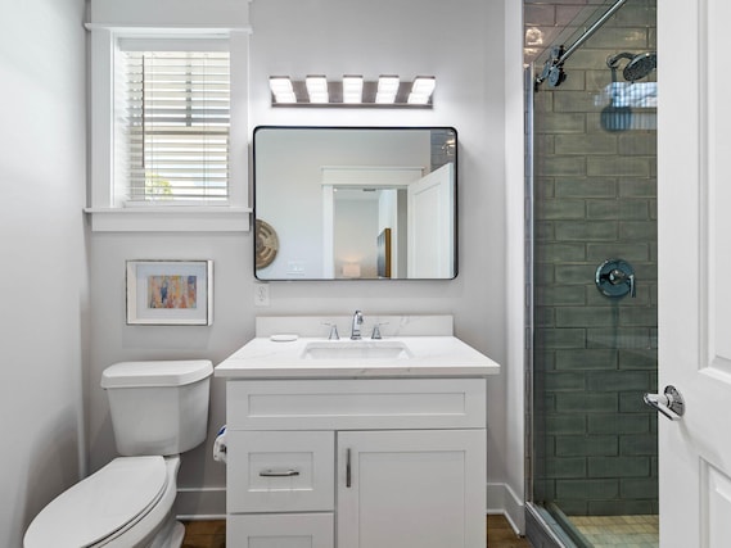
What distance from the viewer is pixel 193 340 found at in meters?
2.03

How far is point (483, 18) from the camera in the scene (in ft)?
6.89

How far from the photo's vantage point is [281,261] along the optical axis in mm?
2027

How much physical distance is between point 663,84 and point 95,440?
2.43 meters

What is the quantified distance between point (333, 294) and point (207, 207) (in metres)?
0.70

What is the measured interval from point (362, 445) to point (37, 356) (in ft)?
4.08

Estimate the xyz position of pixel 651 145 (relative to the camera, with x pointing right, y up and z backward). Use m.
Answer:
(0.75, 0.34, -1.18)

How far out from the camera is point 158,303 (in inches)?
79.1

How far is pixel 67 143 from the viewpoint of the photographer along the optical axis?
1842 mm

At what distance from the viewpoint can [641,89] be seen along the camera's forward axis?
125cm

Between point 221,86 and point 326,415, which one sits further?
point 221,86

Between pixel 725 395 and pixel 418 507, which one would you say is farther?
pixel 418 507

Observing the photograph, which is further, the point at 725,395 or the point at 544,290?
the point at 544,290

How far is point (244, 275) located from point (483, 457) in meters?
1.26

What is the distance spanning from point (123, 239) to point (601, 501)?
2158 millimetres

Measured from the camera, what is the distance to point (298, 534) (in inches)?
57.3

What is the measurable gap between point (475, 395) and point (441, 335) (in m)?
0.57

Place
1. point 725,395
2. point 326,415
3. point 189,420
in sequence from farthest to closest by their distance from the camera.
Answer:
1. point 189,420
2. point 326,415
3. point 725,395

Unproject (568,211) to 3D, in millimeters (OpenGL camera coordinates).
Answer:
(750, 233, -1666)

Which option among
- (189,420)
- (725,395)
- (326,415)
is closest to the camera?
(725,395)

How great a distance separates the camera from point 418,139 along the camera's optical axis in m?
2.04

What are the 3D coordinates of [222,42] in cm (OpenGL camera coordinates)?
(-67, 108, -207)

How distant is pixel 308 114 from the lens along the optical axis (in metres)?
2.05
